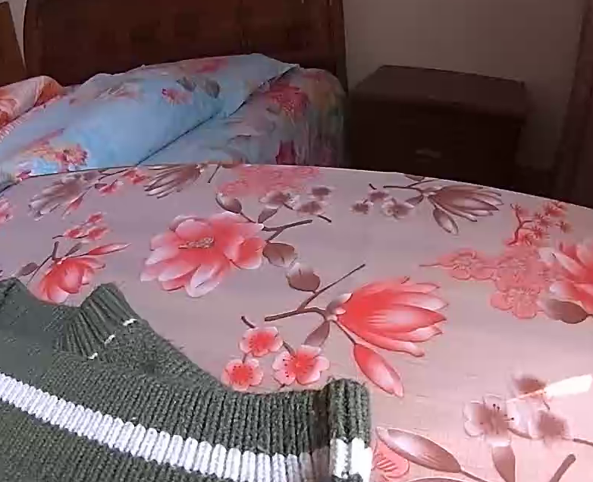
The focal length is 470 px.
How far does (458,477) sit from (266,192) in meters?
0.230

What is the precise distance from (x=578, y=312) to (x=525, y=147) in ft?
4.720

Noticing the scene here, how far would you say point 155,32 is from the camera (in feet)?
5.282

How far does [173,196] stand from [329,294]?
170 millimetres

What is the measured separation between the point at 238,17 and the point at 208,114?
1.949 ft

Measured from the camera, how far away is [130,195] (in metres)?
0.358

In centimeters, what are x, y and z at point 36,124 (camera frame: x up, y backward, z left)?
(33.5, -103.0, 64.6)

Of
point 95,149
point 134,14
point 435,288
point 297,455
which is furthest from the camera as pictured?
point 134,14

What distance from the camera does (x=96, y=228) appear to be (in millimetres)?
322

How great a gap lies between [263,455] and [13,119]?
1.432 meters

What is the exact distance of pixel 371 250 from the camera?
252mm

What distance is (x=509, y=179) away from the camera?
1173 millimetres

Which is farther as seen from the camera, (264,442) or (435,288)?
(435,288)

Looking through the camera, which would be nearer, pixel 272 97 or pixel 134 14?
pixel 272 97

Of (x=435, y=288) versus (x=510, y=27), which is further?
(x=510, y=27)

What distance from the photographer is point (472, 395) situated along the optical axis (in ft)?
0.540

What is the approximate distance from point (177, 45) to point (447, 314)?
1682 mm

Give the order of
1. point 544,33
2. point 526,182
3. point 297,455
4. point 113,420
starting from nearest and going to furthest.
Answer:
point 297,455 → point 113,420 → point 544,33 → point 526,182

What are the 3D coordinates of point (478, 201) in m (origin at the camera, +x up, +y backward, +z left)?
(0.030, -0.287, -0.115)

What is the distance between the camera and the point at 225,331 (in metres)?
0.212

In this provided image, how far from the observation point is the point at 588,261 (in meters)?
0.229

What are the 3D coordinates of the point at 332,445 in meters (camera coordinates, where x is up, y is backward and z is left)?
(-0.058, -0.123, -0.010)

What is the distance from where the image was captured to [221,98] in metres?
1.150
